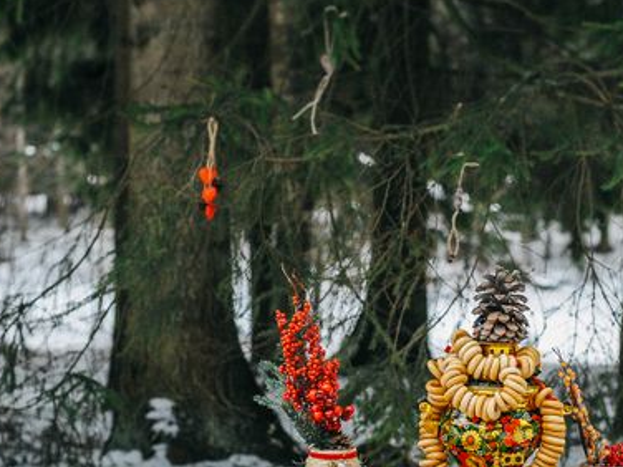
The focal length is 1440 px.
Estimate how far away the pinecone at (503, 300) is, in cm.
353.9
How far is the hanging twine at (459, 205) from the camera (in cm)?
445.7
